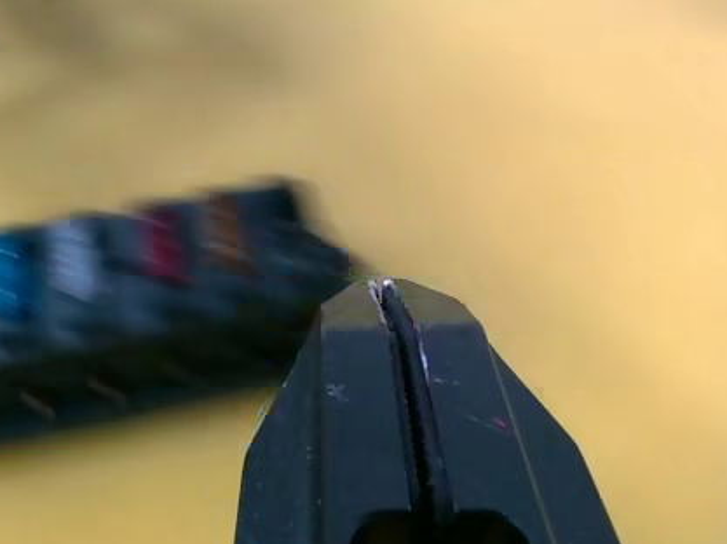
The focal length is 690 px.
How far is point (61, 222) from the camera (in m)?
0.163
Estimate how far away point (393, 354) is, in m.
0.074
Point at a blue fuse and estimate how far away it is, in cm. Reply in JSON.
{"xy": [9, 281], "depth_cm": 15.4}
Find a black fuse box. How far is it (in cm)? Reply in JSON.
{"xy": [86, 318], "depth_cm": 15.0}
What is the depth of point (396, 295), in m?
0.088
